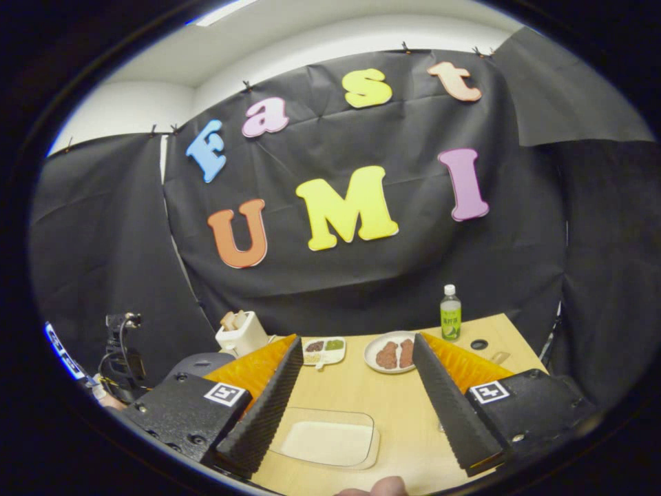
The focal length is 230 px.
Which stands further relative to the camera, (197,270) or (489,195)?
(197,270)

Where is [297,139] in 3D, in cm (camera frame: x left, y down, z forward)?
(14.9, -51.6, 82.7)

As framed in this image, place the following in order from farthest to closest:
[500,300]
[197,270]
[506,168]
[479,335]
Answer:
[197,270], [500,300], [506,168], [479,335]

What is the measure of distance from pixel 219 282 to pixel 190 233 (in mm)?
302

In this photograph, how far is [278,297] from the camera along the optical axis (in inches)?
37.13

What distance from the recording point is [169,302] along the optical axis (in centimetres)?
88.9

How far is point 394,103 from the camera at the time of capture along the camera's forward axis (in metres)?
0.721

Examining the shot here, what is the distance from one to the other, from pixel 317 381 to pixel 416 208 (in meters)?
0.762

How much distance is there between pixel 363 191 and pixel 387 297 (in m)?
0.485

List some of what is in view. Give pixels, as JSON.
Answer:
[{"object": "rice box", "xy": [328, 441]}]

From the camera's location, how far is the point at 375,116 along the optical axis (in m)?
0.749

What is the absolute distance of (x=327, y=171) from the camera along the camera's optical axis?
840 millimetres

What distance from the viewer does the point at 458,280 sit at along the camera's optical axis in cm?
78.1

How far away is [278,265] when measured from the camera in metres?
0.925

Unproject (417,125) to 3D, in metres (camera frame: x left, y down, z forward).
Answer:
(-0.336, -0.572, 0.720)

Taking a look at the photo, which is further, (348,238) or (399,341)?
(348,238)

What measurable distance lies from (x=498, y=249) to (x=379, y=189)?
0.564 metres

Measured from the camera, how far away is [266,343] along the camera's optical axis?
806 millimetres
